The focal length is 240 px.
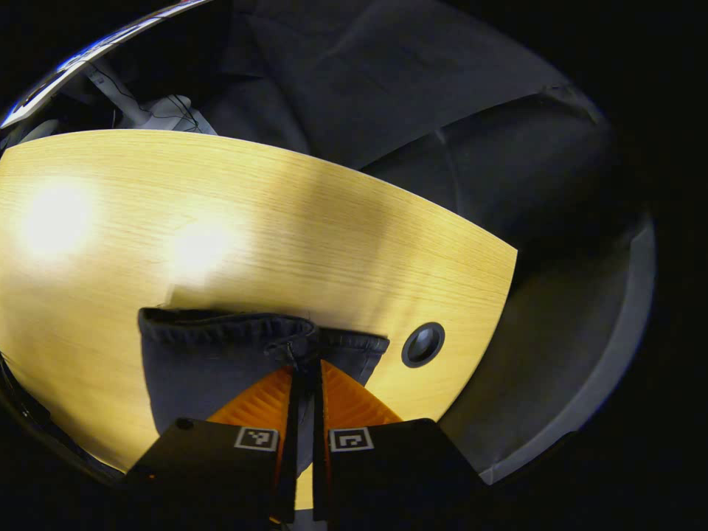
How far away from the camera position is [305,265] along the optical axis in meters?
0.155

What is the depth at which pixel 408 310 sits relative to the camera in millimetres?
195

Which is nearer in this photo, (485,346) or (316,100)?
(485,346)

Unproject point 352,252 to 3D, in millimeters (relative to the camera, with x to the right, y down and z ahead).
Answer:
(-1, -10, 166)

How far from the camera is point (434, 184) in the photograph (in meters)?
0.454

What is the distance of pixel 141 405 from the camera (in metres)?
0.115

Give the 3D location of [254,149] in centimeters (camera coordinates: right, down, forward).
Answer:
(-6.2, -8.9, 12.9)

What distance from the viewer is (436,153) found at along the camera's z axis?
1.335ft

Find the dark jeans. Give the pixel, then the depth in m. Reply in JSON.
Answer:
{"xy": [213, 361], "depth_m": 0.121}

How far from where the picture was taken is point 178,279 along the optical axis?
0.123 metres

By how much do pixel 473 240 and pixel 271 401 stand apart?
22.3cm

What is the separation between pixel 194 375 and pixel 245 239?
113mm

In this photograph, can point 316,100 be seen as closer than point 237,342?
No

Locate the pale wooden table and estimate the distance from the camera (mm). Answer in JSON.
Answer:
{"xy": [139, 221], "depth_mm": 106}

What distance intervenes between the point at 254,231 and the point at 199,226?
37mm

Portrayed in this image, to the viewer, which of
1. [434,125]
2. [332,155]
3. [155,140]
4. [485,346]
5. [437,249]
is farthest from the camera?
[332,155]

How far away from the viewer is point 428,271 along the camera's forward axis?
195 mm

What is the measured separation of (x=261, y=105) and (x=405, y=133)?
49.1cm

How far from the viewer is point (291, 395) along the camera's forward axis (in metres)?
0.097
